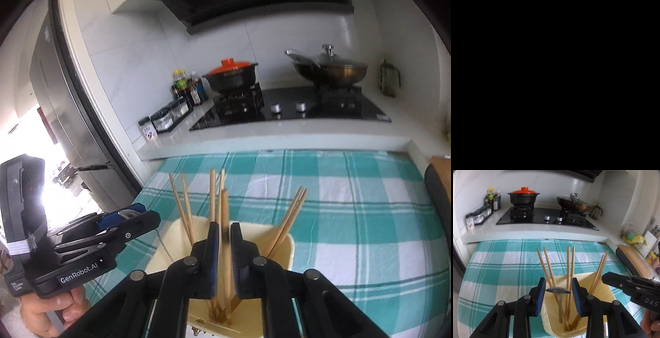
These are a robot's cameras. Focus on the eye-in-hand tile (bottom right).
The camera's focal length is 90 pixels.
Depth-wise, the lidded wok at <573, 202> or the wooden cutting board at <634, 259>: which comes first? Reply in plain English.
The wooden cutting board is the nearer one.
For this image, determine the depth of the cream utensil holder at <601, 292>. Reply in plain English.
The camera is 19.5cm from the cream utensil holder at <601, 292>.
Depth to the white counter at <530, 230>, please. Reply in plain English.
It's about 44.2cm away.
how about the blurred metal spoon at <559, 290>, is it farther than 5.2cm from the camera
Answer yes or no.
Yes
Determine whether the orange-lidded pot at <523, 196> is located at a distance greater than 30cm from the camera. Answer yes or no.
Yes
